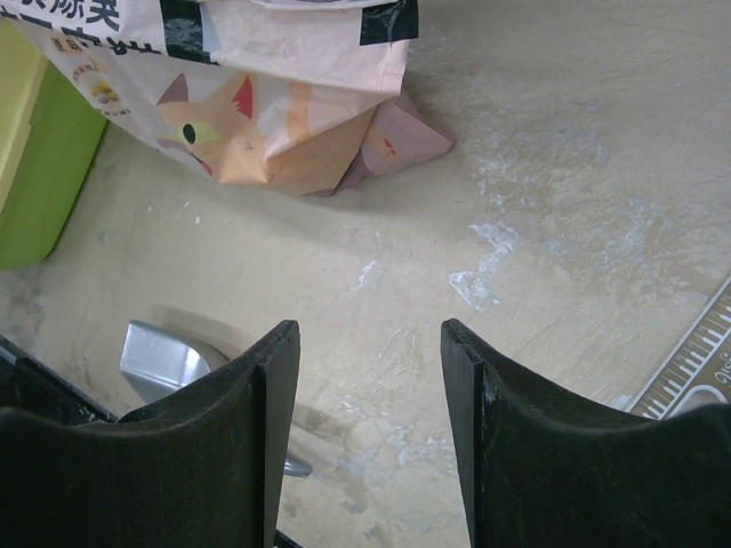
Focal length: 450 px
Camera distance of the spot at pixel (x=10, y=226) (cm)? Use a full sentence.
From the lens, the spot at pixel (x=10, y=226) is about 45.9 centimeters away.

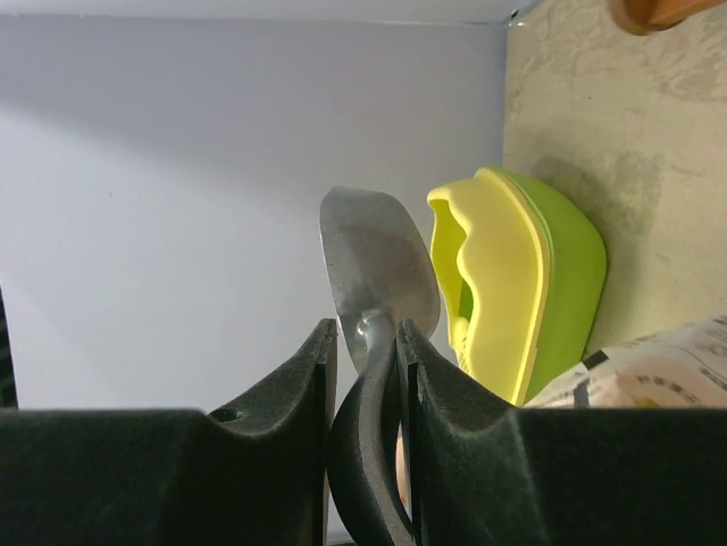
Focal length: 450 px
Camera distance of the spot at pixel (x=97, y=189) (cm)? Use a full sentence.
From the lens, the spot at pixel (x=97, y=189) is about 78.5 centimeters away.

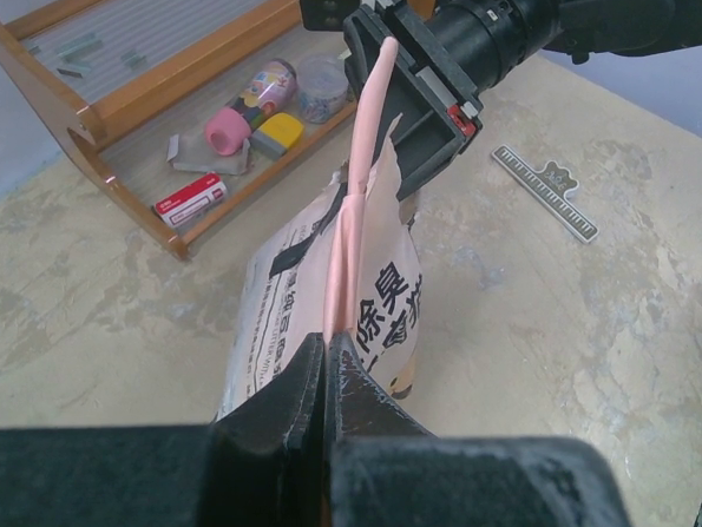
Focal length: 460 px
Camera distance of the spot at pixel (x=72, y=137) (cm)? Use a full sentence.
From the lens, the spot at pixel (x=72, y=137) is about 39.9 centimeters away.

